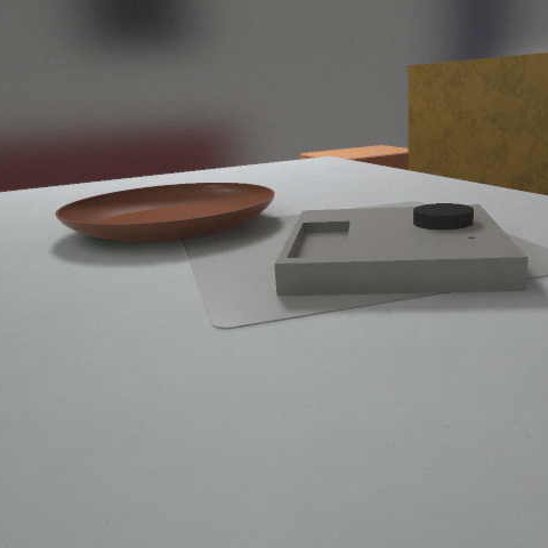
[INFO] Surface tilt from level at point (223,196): 32°
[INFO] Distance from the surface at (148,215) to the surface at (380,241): 35.5 cm
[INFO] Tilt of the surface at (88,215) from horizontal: 32°
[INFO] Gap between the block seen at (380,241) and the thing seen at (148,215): 5.0 cm
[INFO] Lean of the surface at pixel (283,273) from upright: 0°
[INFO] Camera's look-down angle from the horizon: 18°
